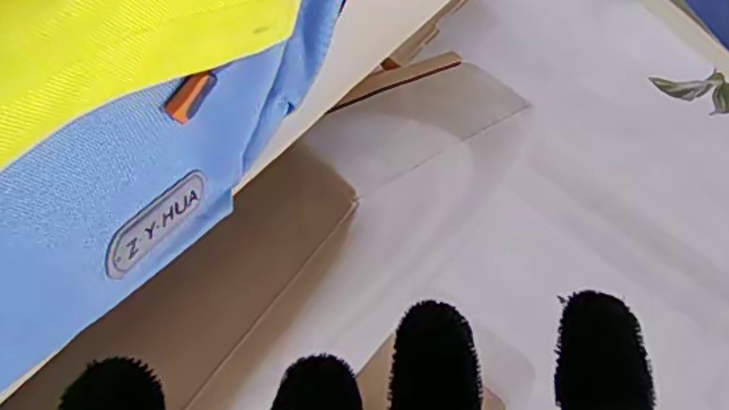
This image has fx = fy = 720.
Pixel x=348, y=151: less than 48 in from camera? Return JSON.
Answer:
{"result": true}
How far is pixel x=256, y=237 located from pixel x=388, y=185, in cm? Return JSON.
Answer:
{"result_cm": 13.8}
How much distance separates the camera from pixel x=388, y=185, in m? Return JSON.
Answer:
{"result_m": 0.701}
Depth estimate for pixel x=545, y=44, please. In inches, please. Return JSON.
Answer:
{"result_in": 34.7}
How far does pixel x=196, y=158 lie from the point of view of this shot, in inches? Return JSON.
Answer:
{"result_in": 12.2}
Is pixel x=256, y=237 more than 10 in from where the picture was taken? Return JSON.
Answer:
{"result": true}
